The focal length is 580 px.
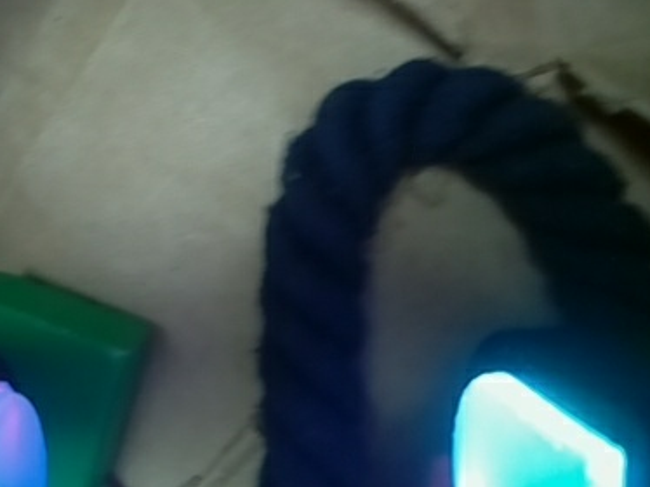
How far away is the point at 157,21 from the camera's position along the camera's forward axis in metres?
0.102

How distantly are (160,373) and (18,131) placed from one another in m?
0.053

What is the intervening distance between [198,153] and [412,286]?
0.046 meters

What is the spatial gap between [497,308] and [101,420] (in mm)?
71

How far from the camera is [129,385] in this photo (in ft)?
0.302

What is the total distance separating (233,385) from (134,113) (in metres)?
0.053

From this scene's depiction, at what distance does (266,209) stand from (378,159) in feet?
0.078

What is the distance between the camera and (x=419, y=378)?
10.9cm

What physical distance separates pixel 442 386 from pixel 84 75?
0.288 ft

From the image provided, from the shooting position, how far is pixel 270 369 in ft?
0.307

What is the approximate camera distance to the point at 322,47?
0.106m

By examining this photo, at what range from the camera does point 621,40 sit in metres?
0.114

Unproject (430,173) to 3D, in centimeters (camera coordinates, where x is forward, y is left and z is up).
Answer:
(10.8, -1.9, 1.3)

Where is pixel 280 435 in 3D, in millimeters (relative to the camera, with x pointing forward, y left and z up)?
(92, 7, -30)

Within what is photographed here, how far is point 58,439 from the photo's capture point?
84 mm

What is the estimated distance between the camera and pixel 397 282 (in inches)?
4.26

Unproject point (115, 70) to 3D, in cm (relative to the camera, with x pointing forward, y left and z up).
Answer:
(10.1, 3.9, 3.2)

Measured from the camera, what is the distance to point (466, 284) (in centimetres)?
11.0
